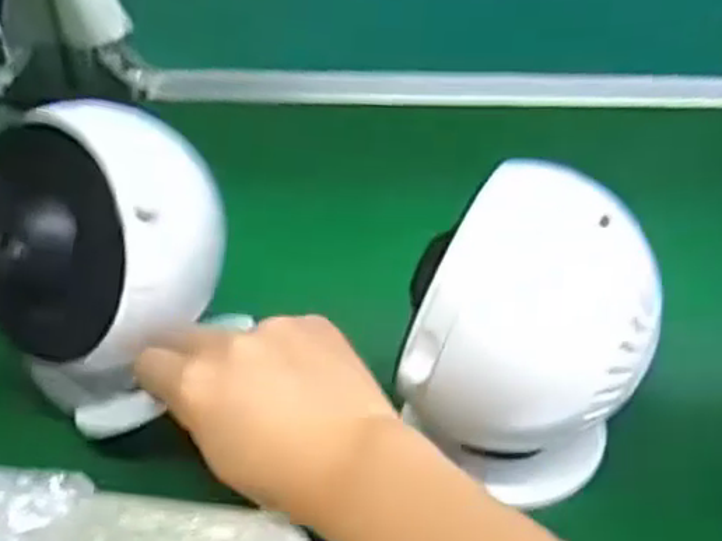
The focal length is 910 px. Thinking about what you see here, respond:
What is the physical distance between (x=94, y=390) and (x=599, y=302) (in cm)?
22.1

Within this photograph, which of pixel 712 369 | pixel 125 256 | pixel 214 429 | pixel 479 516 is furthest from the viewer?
pixel 712 369

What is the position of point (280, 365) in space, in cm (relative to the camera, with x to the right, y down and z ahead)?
(-2.7, 3.2, 30.1)

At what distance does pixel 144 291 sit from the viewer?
342 mm

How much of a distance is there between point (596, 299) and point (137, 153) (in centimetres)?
17.9

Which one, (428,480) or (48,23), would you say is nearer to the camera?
(428,480)

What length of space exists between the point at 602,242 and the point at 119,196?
17.4 cm

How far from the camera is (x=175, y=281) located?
354 mm

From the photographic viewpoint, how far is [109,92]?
696 mm

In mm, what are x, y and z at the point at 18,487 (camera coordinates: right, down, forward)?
(-106, 67, 278)

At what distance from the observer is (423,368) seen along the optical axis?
312mm

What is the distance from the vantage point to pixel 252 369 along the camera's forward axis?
30.1 centimetres

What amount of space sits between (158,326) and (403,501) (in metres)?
0.13

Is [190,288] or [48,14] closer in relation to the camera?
[190,288]

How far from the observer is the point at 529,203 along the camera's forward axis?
31.5cm

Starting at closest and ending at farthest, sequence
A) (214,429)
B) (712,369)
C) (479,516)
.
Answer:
(479,516), (214,429), (712,369)

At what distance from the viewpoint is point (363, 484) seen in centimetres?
28.3

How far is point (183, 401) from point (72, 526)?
54 mm

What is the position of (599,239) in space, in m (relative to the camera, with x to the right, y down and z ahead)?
(0.082, -0.010, 0.311)

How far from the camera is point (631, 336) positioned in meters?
0.31

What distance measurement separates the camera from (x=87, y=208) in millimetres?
343

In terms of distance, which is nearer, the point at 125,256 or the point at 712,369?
the point at 125,256

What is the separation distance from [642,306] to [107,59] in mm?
501
